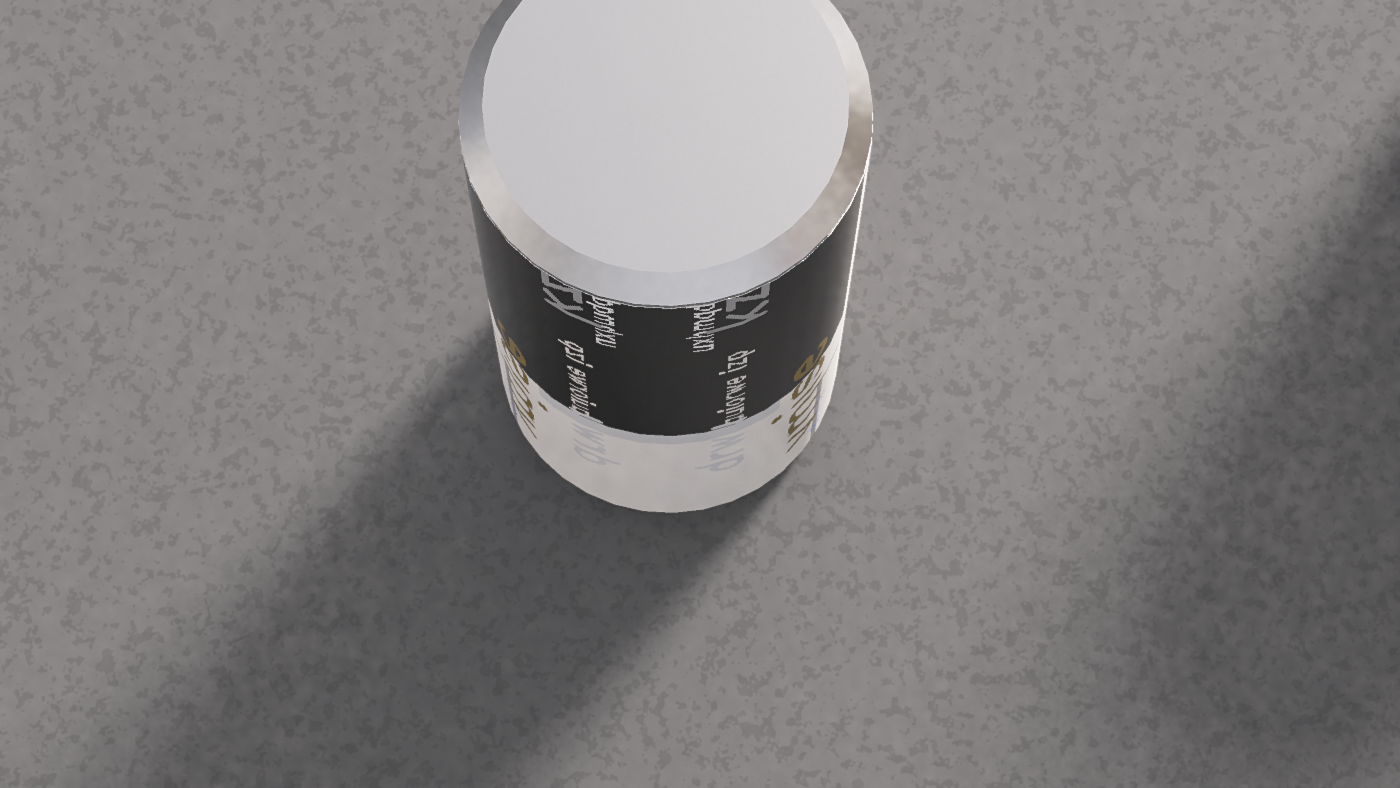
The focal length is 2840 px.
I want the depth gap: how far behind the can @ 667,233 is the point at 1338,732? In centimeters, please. 9.9cm
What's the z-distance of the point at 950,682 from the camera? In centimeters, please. 54.4cm
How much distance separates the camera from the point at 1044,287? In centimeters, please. 57.0cm
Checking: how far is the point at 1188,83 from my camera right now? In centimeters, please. 58.5cm
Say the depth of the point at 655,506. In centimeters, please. 54.6cm
